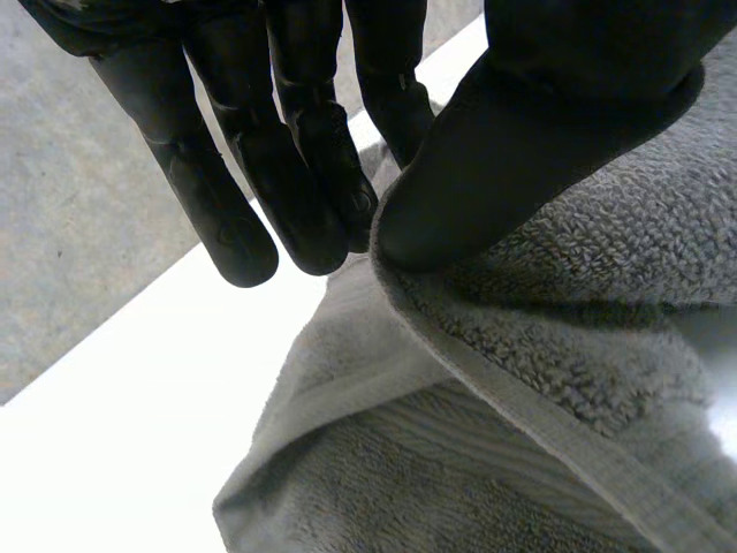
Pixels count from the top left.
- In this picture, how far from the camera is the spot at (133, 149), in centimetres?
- 58.7 centimetres
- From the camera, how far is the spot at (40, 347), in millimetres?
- 563 millimetres
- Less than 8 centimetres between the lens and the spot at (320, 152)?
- no
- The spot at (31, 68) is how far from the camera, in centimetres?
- 51.8 centimetres
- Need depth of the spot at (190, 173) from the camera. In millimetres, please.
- 117 millimetres
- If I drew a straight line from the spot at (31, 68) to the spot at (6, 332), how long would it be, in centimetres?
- 31.2 centimetres
